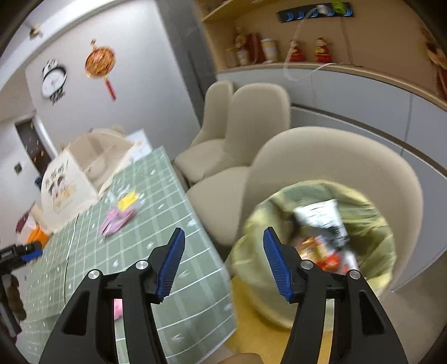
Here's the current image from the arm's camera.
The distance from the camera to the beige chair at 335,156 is 9.5 in.
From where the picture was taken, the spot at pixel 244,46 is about 37.8 in away.
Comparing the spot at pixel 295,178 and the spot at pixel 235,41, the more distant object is the spot at pixel 235,41.
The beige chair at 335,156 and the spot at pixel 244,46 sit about 48.5 in from each other.
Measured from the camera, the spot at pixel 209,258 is 10.3 in away.
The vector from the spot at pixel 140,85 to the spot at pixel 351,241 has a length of 84.4 in.
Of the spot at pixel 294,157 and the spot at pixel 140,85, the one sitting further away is the spot at pixel 140,85.
